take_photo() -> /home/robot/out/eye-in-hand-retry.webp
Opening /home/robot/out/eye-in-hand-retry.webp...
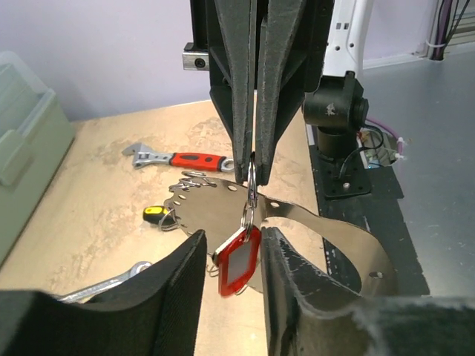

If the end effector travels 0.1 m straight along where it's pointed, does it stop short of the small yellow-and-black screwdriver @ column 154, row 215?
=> yes
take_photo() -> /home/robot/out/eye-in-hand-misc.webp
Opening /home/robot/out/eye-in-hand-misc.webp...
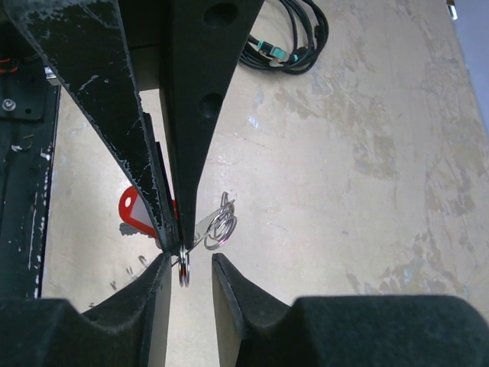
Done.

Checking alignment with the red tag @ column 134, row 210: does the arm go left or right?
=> left
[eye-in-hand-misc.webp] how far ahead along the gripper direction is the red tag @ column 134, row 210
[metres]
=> around 0.038 m
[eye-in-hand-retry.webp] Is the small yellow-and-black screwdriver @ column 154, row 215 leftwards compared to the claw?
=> yes
